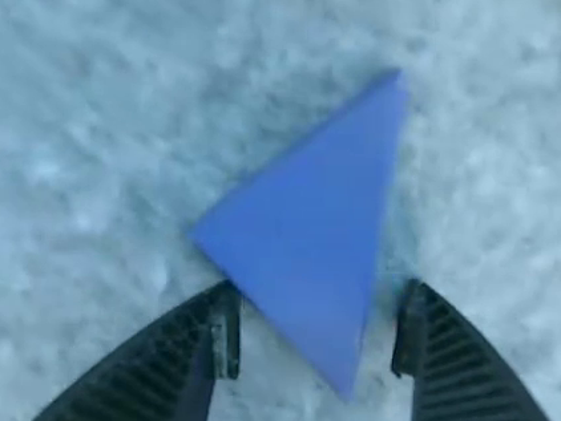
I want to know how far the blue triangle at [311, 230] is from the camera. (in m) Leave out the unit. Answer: 0.108
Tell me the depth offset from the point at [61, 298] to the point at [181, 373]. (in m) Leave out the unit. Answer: -0.024
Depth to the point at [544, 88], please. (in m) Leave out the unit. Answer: 0.104
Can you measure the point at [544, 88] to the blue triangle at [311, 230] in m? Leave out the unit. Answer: 0.047
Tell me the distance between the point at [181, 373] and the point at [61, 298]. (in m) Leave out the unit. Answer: 0.038
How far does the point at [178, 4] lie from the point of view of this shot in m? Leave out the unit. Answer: 0.100
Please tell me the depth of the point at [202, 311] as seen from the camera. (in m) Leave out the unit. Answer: 0.111
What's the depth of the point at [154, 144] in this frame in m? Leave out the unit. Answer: 0.110
